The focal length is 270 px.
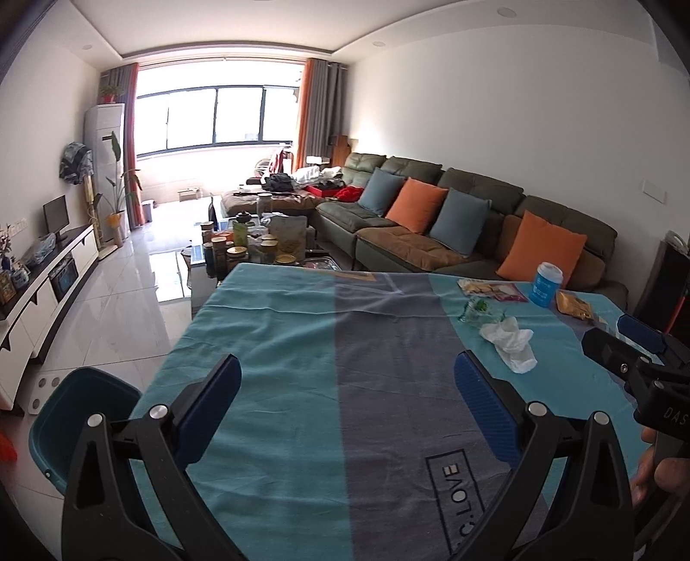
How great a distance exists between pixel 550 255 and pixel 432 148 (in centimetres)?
162.6

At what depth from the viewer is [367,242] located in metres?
1.81

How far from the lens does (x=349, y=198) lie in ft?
8.44

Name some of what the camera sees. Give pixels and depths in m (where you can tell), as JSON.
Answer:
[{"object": "white TV cabinet", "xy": [38, 276]}, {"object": "tissue", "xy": [510, 342], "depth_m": 0.296}, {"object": "teal trash bin", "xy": [73, 421]}]

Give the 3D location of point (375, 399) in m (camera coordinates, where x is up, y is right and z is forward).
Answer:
(-0.116, 0.027, 0.237)

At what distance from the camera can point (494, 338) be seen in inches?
12.43

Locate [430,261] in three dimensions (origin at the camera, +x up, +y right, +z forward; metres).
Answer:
(0.092, 0.447, 1.375)

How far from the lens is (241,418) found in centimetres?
19.7

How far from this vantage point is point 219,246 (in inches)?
41.44

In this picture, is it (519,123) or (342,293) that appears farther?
(519,123)

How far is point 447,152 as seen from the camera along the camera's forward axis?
6.823ft

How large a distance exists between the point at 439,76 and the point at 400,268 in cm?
204.9

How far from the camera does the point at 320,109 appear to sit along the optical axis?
3319mm

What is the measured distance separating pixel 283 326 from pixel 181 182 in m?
5.04

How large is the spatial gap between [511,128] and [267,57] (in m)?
3.38

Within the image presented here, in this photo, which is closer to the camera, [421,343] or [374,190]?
[421,343]

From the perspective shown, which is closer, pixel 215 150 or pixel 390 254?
pixel 390 254

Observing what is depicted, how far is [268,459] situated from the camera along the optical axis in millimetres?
167
